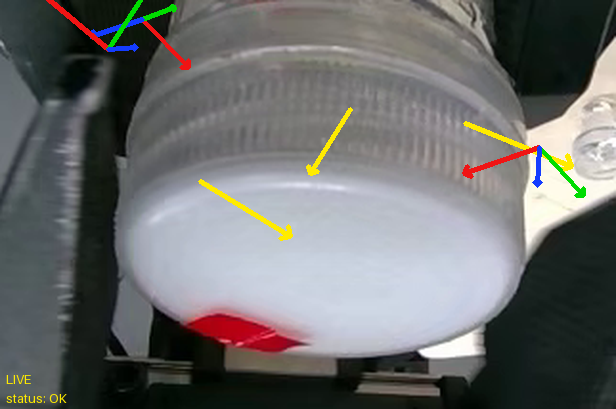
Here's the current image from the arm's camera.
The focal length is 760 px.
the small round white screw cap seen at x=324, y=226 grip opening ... 3 cm.
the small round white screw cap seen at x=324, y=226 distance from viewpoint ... 6 cm.
